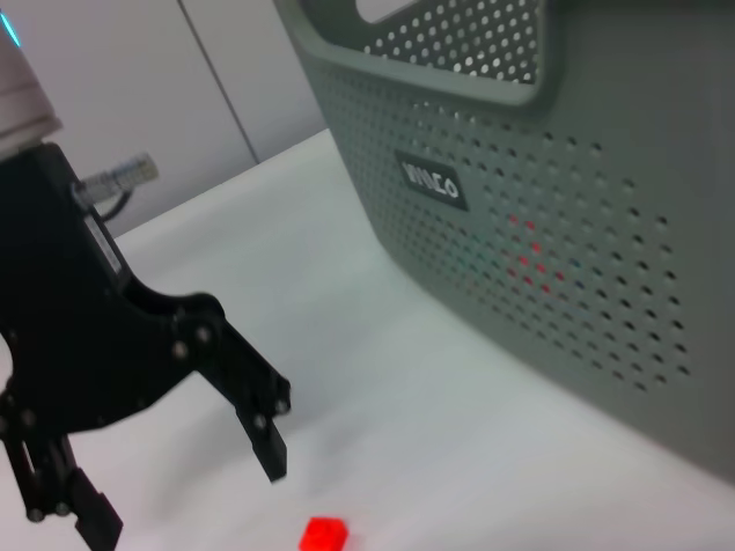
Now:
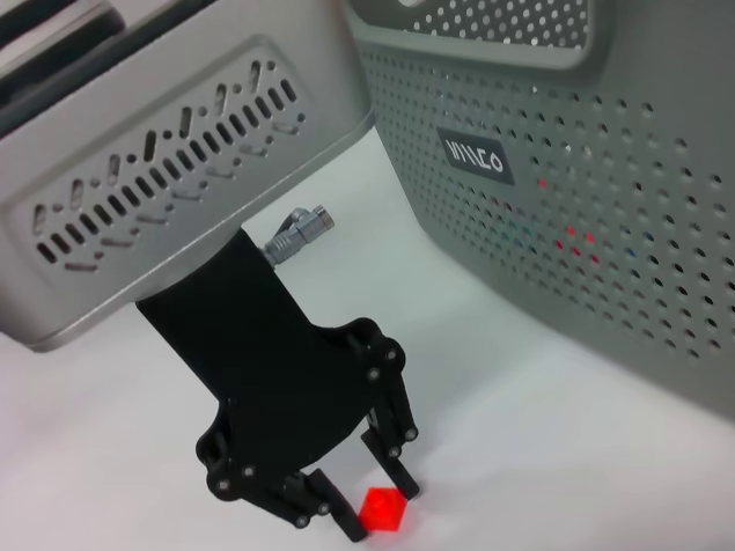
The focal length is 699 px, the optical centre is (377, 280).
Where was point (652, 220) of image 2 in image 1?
[600, 256]
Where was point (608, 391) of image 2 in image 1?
[557, 419]
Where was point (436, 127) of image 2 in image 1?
[394, 150]
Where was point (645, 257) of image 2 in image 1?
[594, 291]
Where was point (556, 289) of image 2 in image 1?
[508, 315]
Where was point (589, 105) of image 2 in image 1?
[540, 141]
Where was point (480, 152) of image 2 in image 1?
[436, 176]
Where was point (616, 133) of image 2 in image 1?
[566, 169]
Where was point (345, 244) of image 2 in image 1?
[303, 258]
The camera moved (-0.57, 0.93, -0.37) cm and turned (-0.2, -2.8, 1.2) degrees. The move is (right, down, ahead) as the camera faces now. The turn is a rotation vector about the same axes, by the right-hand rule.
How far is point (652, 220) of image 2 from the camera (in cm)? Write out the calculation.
In image 1: (600, 256)
Lens distortion: small
Corrected for the turn = (600, 256) rotated by (0.2, 2.8, -1.2) degrees = (638, 248)
Disparity in y = 248 - 220 = 28 px
Pixels from centre = 248 - 280 = -32 px
Depth = (focal length * move down - pixels from centre * move ahead) / disparity = (699 * 0.93 - (-32) * (-0.37)) / 28 = (650.07 - 11.84) / 28 = 638.23 / 28 = 22.8 cm
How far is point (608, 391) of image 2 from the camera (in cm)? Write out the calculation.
In image 1: (557, 419)
Lens distortion: small
Corrected for the turn = (557, 419) rotated by (0.2, 2.8, -1.2) degrees = (597, 414)
Disparity in y = 414 - 391 = 23 px
Pixels from centre = 414 - 280 = 134 px
Depth = (focal length * move down - pixels from centre * move ahead) / disparity = (699 * 0.93 - 134 * (-0.37)) / 23 = (650.07 - (-49.58)) / 23 = 699.65 / 23 = 30.4 cm
